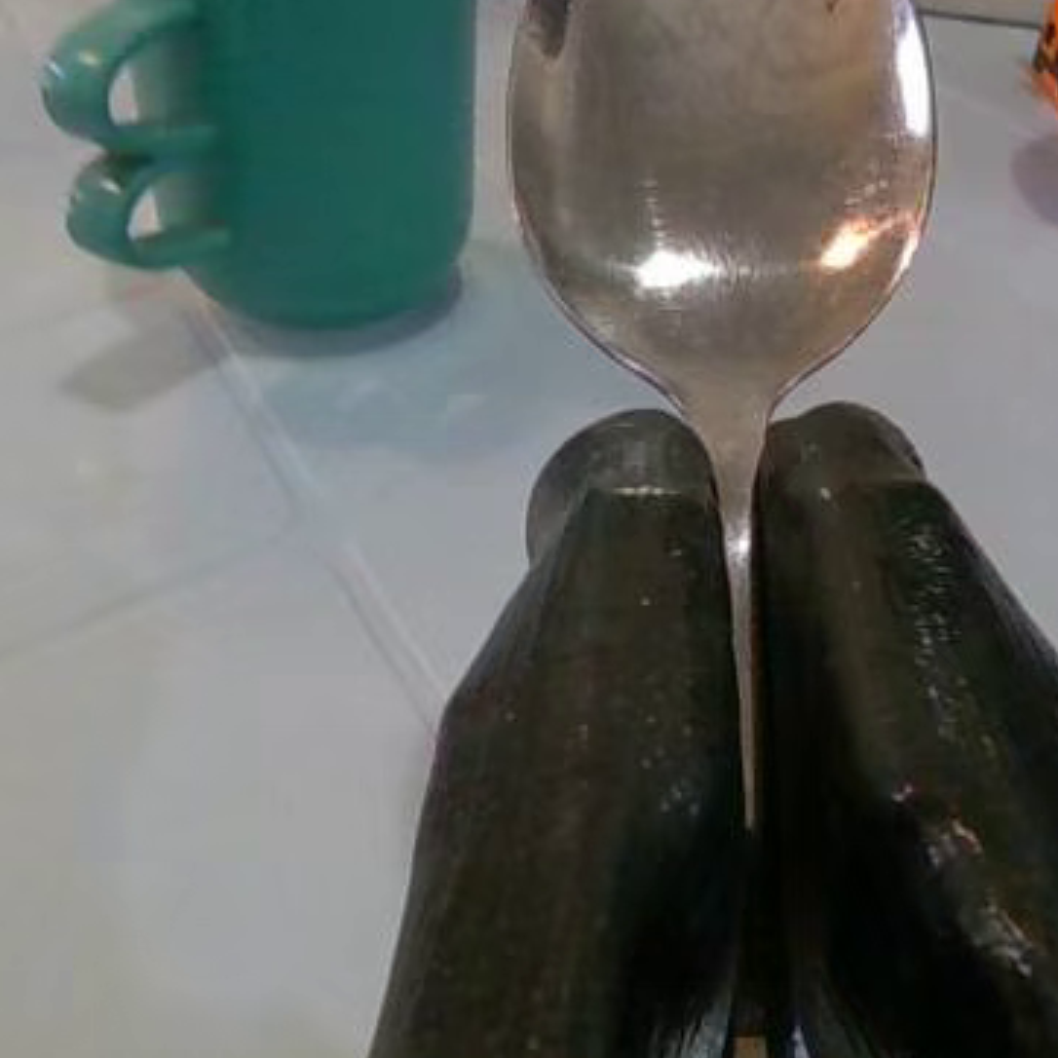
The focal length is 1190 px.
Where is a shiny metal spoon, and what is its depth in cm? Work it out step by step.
Location: (723, 89)
Opposite edges: (550, 283), (895, 283)
Size in pixels = 895 - 550 = 345 px
Actual size ≈ 3.4 cm
Distance from the camera = focal length × actual size / size in pixels = 1190 × 3.4 / 345 = 11.7 cm
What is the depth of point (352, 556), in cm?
22.1
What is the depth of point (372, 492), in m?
0.238
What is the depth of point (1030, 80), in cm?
50.0
